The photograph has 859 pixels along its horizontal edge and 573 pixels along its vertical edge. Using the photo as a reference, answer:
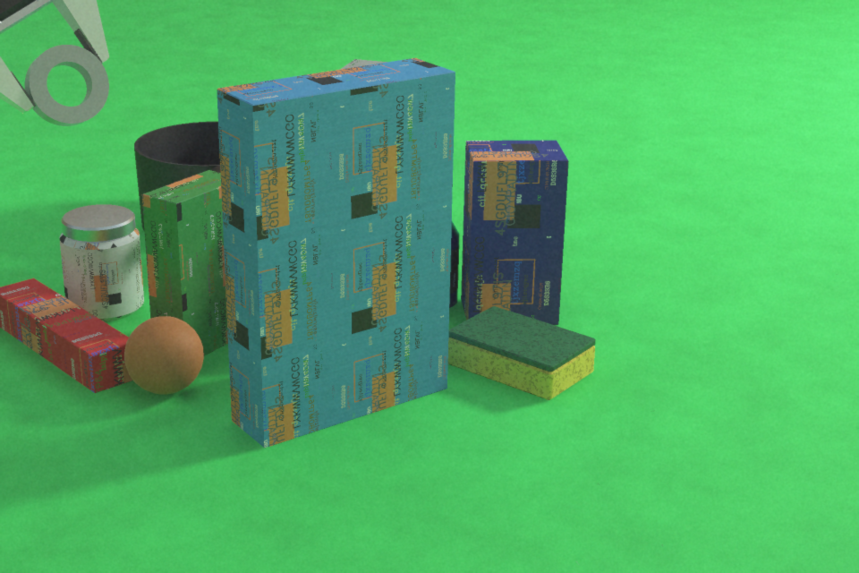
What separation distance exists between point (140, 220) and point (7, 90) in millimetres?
614

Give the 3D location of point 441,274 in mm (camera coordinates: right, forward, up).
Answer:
(10, 1128, 10)

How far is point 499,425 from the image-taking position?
44.04 inches

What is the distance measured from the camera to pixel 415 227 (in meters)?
1.09

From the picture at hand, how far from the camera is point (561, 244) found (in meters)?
1.27

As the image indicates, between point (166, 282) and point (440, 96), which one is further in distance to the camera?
point (166, 282)

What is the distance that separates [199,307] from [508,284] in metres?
0.29

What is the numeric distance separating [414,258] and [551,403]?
7.01 inches

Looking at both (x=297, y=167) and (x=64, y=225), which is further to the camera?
(x=64, y=225)

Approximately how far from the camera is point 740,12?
8.863 feet

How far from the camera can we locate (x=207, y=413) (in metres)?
1.13

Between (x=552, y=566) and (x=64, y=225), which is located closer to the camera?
(x=552, y=566)

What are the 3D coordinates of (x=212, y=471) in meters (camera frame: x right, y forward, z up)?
(-0.168, 1.043, -0.143)

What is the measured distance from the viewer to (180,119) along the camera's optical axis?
6.337 feet

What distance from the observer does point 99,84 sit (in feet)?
3.17

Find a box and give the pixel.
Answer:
(335, 243)

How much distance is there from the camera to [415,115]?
105.7 centimetres

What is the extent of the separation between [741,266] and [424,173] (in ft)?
1.67
